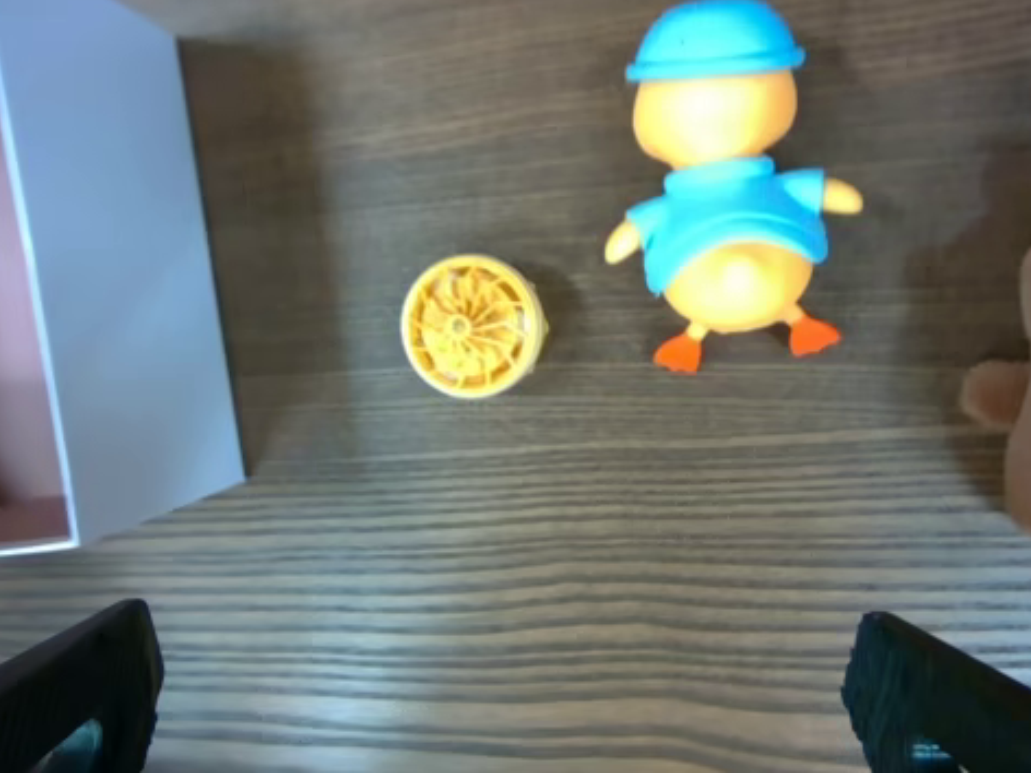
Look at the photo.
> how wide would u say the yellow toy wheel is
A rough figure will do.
52 mm
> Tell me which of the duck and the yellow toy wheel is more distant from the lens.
The yellow toy wheel
